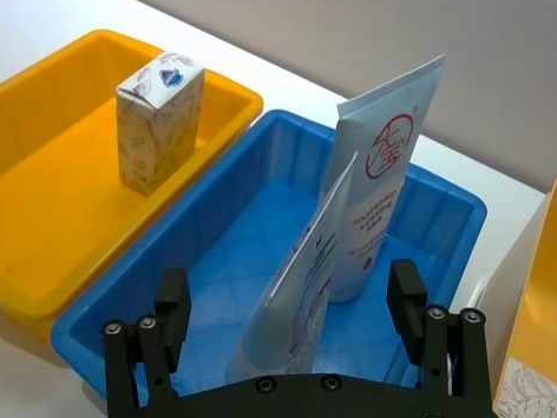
How far from the camera would you say the point at [223, 221] is? No need to be exact. Answer: Its depth is about 35 cm.
How far does the point at [223, 221] sit from the point at [12, 214]? No need to be exact. Answer: My estimate is 16 cm.
Are the camera and the point at [25, 201] separated by more than 60 cm? Answer: no
How far is the point at [12, 214] from where the picture was taken? No need to be exact. Answer: Roughly 35 cm.
distance from the point at [254, 129] to the point at [421, 183]? No need to be exact. Answer: My estimate is 13 cm.
